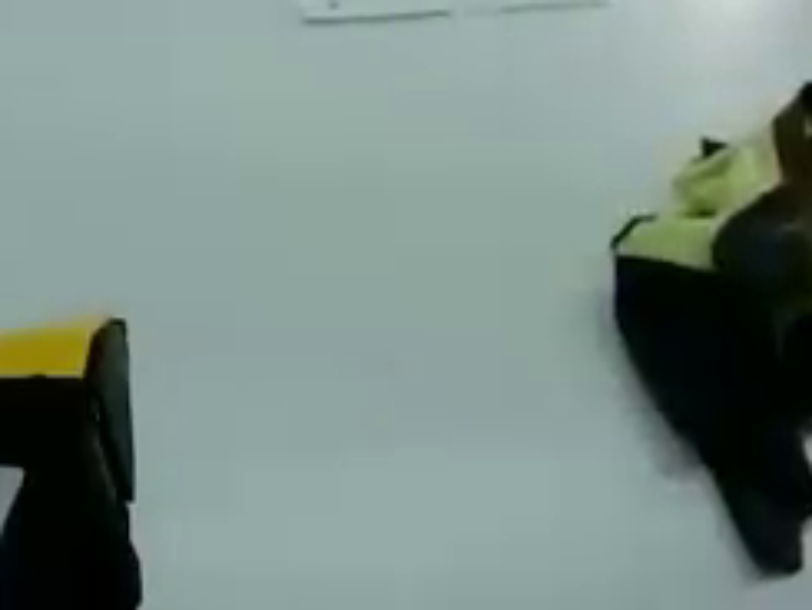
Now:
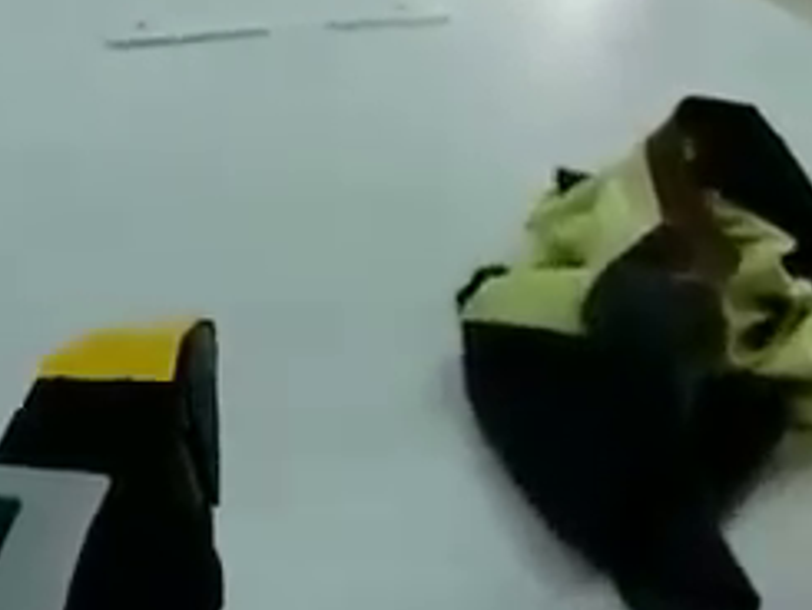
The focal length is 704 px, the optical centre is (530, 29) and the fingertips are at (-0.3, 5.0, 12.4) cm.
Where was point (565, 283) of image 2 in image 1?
[698, 229]
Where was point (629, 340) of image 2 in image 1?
[742, 279]
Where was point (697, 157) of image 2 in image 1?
out of view
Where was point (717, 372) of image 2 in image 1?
out of view
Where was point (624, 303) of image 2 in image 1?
[745, 249]
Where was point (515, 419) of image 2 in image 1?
[650, 336]
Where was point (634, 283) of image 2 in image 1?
[754, 233]
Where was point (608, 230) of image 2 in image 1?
[736, 189]
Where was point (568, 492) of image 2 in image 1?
[685, 398]
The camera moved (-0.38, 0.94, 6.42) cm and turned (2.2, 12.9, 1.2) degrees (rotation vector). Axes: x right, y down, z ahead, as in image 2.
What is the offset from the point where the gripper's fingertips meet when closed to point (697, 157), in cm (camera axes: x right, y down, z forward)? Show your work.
Match in image 1: out of view, so can't triangulate
Estimated depth ≈ 28.3 cm
Right of the camera ≈ 6.9 cm
Down from the camera ≈ 5.3 cm
Offset = (right, down, depth) - fingertips = (6.9, 5.3, 28.3) - (-0.3, 5.0, 12.4) = (7.2, 0.3, 15.9) cm
Is that point where the fingertips would close? no
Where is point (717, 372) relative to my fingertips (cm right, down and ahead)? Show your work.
Match in image 1: out of view, so can't triangulate
Estimated depth ≈ 21.6 cm
Right of the camera ≈ 6.4 cm
Down from the camera ≈ 11.8 cm
Offset = (right, down, depth) - fingertips = (6.4, 11.8, 21.6) - (-0.3, 5.0, 12.4) = (6.7, 6.8, 9.2) cm
Is that point where the fingertips would close? no
